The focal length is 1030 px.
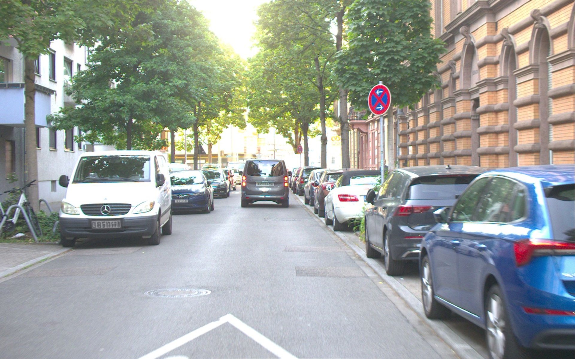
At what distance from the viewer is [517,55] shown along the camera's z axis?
27.4 metres

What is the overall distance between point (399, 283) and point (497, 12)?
16.9 metres

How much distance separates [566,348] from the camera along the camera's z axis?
663cm

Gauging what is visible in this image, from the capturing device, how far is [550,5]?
931 inches

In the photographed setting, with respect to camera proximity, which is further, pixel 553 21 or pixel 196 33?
pixel 196 33

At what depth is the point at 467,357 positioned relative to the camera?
8034 mm

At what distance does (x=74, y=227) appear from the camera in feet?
63.0

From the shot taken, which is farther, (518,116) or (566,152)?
(518,116)

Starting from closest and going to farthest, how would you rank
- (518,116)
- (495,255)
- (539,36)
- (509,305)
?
(509,305), (495,255), (539,36), (518,116)

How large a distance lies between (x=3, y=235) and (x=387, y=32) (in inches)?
334

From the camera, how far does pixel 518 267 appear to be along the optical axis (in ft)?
22.6

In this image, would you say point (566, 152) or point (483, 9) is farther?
point (483, 9)

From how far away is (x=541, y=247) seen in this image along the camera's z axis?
6646mm

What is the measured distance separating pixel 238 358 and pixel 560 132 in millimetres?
17675

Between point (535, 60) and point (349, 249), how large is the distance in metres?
9.26

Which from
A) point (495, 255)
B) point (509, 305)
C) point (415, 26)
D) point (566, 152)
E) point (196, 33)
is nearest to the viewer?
point (509, 305)

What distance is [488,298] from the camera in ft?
24.7

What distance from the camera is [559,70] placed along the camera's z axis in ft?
79.2

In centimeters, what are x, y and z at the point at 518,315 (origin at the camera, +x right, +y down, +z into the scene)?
(155, 92, 683)

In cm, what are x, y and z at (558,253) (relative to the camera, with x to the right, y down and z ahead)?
(179, 51, 675)

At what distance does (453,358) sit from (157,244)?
12.2 m

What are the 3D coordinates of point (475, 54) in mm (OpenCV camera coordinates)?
(5861, -3715, 31630)

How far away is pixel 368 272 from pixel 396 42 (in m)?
7.02
